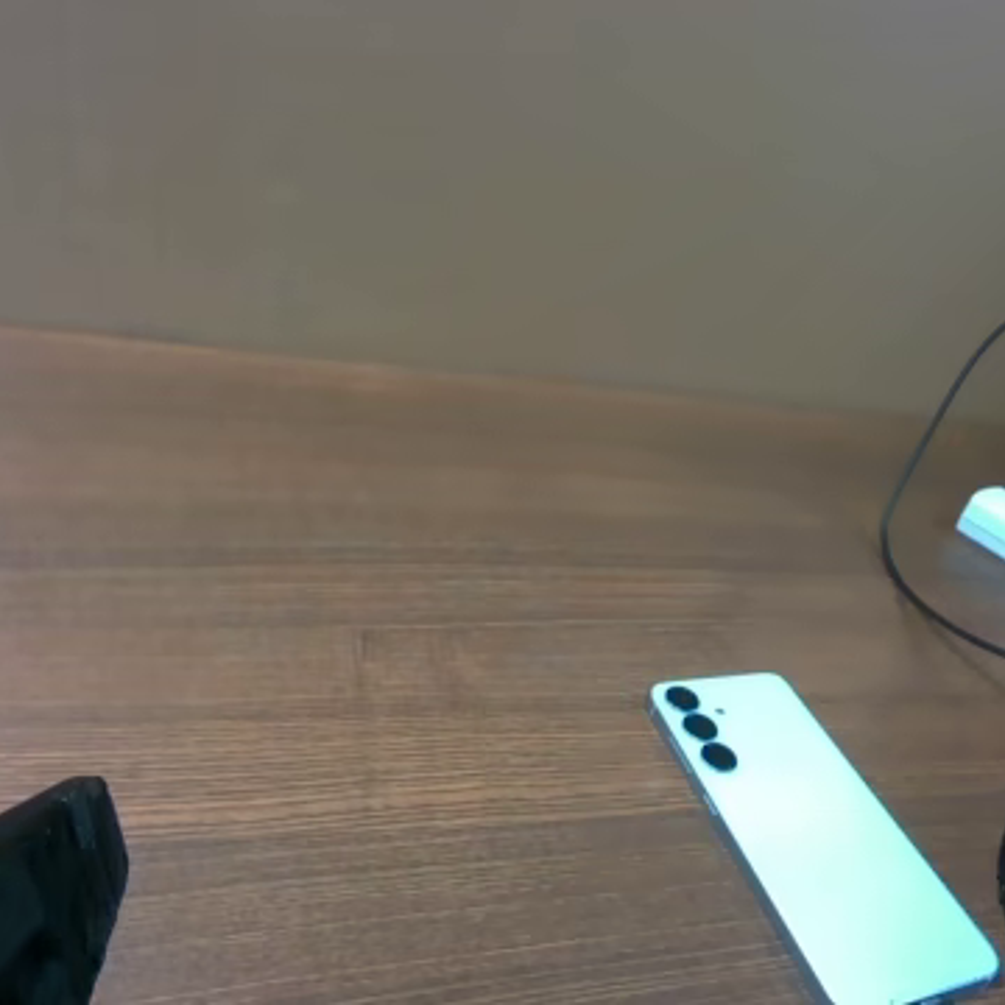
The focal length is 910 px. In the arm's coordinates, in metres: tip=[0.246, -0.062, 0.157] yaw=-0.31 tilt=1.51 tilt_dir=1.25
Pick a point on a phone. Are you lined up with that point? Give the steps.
Phone: pixel (875, 925)
Where the gripper would land, going straight down: below the picture
Offset right in the picture: about 0.142 m
Offset up in the picture: about 0.126 m
Picture right, in the arm's axes = (cos(yaw), sin(yaw)) = (cos(-0.31), sin(-0.31)) = (0.952, -0.305)
Picture up, in the arm's axes = (-sin(yaw), cos(yaw)) = (0.305, 0.952)
Move = offset right * picture right + offset up * picture up = 0.142 * (0.952, -0.305) + 0.126 * (0.305, 0.952) = (0.174, 0.077) m
Goal = tip + move = (0.246, -0.062) + (0.174, 0.077) = (0.420, 0.015) m
Distance to move = sqrt(0.174^2 + 0.077^2) = 0.190 m
Lined up (within 0.02 m)? 0.190 >= 0.02, so no
